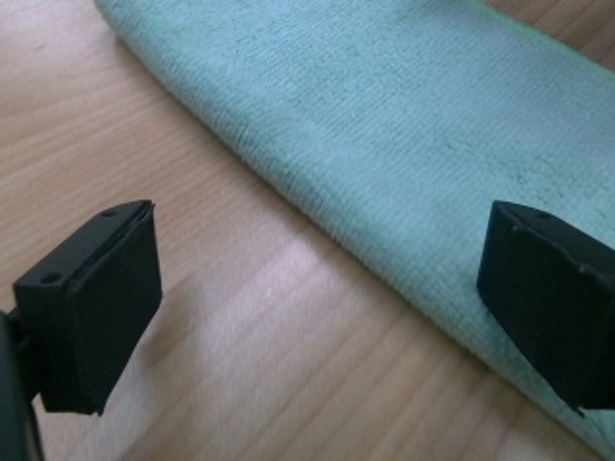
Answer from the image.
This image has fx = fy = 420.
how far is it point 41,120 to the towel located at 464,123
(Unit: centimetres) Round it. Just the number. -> 14
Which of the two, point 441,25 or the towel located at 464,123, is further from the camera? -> point 441,25
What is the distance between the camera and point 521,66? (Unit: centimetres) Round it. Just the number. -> 16
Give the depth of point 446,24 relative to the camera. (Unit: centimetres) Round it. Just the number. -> 17
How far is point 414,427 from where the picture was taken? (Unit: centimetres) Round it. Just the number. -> 10
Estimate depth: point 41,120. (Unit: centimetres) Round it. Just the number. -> 14
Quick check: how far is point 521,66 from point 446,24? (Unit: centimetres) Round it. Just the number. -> 3
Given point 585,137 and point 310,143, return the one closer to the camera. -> point 310,143
